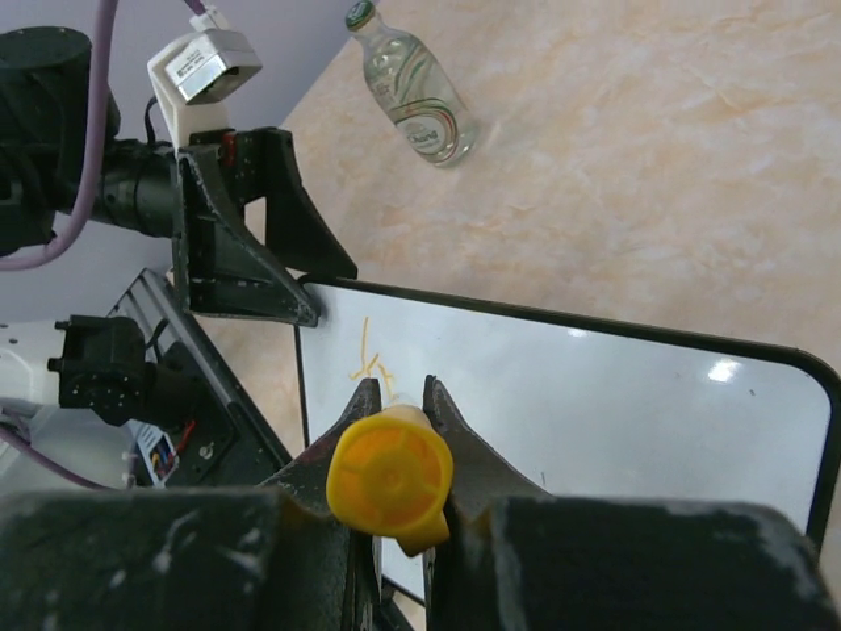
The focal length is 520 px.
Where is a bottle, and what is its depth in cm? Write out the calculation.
Location: (408, 82)
Opposite edges: (378, 104), (436, 60)
Size in pixels = sqrt((436 - 378)^2 + (104 - 60)^2) = 73 px
Actual size: about 6.3 cm
Depth = focal length * actual size / size in pixels = 520 * 6.3 / 73 = 44.9 cm
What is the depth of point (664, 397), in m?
0.213
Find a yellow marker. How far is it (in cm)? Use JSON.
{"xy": [389, 476], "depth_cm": 7.1}
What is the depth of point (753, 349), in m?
0.189
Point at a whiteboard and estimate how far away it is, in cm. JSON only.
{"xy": [599, 408], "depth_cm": 23.2}
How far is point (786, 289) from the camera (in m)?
0.323
